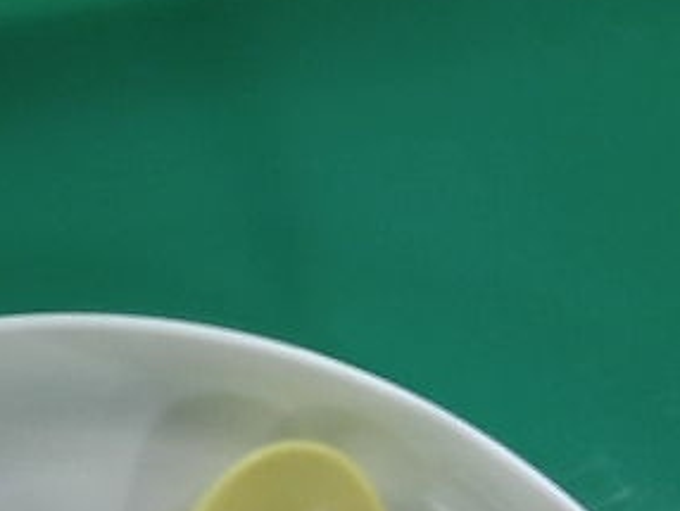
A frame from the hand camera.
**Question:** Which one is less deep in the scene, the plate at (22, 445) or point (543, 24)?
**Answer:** The plate at (22, 445).

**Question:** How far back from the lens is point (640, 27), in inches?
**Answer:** Roughly 6.4 in.

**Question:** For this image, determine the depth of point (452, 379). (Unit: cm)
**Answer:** Roughly 15.7 cm.

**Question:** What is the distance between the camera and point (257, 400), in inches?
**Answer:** Roughly 5.4 in.

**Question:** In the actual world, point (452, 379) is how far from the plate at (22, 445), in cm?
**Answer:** Roughly 6.0 cm.

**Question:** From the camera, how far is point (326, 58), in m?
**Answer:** Roughly 0.156 m.

